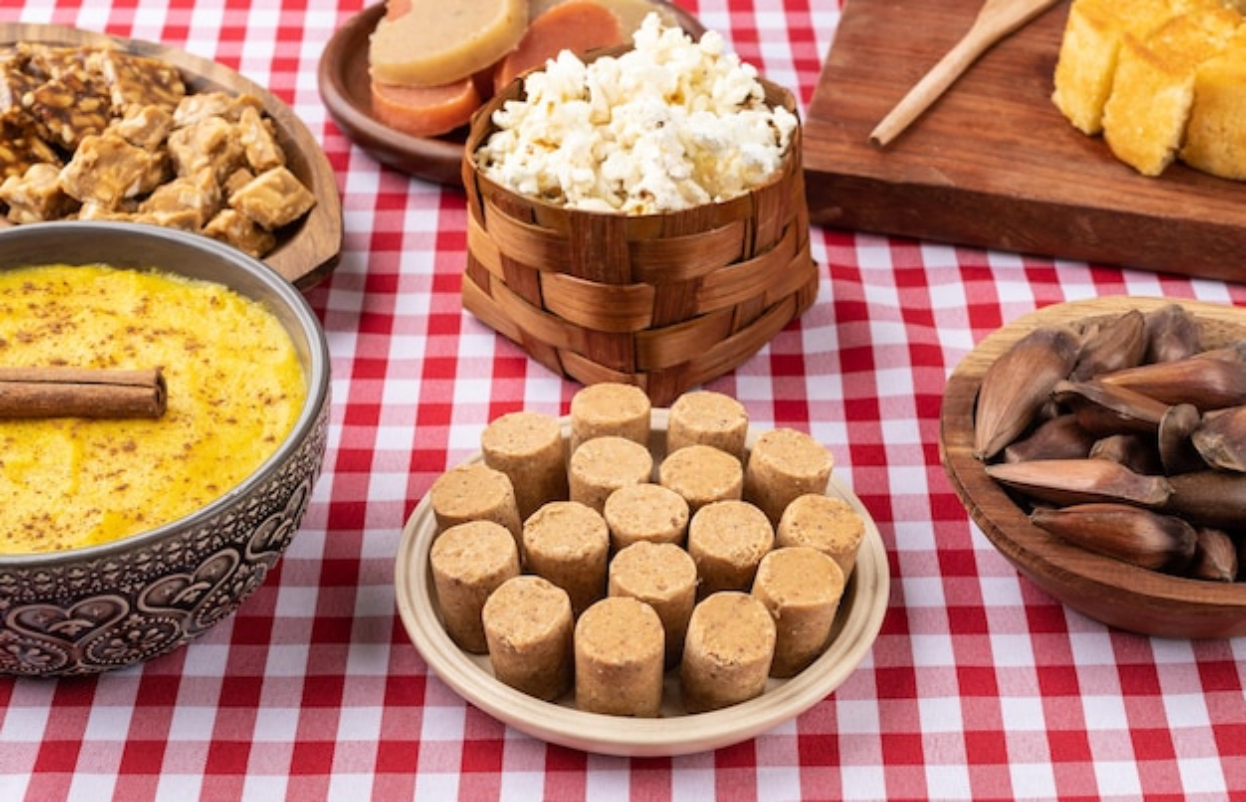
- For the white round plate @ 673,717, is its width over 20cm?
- Nope
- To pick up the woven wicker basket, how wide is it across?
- ~13.4cm
